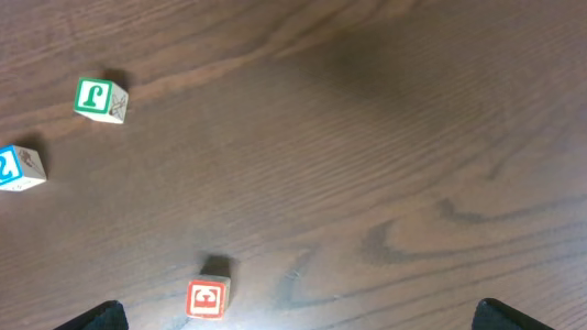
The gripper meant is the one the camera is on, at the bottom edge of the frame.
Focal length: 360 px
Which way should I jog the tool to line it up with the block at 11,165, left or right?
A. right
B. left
B
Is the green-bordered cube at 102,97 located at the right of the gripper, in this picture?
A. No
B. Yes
A
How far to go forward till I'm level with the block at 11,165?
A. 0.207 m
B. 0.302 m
A
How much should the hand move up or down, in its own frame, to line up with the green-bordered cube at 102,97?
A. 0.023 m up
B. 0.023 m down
A
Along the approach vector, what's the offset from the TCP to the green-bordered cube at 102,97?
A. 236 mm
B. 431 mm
A
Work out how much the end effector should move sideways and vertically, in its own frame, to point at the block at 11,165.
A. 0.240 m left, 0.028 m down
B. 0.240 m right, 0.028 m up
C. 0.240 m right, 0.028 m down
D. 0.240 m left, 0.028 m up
A
